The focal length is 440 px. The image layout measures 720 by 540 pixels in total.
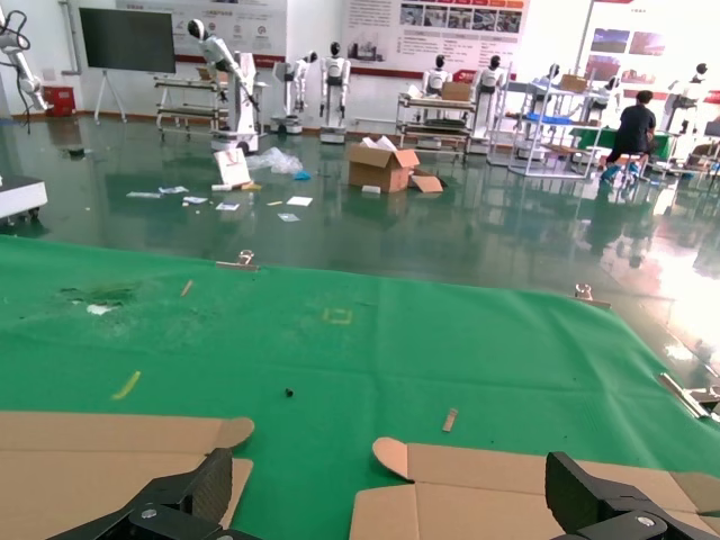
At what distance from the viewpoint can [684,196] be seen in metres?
4.922

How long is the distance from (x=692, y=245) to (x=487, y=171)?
2.370 m

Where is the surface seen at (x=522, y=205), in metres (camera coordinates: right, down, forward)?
(1.530, -0.646, 4.203)

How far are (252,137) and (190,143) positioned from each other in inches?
37.23

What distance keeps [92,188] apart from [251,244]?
1.813 m

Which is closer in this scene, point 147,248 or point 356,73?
point 147,248

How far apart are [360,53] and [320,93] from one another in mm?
859

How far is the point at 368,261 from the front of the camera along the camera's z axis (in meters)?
2.760

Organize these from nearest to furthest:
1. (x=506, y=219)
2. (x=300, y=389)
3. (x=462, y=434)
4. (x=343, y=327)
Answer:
(x=462, y=434) < (x=300, y=389) < (x=343, y=327) < (x=506, y=219)

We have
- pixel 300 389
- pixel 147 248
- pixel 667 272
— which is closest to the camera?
pixel 300 389

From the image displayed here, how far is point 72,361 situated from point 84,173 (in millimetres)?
4278

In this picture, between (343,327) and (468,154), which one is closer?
(343,327)

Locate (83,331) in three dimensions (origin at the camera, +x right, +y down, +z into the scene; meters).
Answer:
(-0.345, 0.072, 0.540)

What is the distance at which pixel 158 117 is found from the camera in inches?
249.90

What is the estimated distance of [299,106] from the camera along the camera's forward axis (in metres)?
6.573

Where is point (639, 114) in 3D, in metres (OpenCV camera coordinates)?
(3.008, -1.724, 4.732)

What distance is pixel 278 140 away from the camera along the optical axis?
6205 mm

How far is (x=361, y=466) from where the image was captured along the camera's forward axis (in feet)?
1.248

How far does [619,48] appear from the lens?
5328 millimetres

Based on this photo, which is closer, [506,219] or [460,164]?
[506,219]

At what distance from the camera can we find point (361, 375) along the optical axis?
1.650 ft

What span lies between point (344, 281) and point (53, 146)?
219.62 inches

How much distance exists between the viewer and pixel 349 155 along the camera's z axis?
161.00 inches
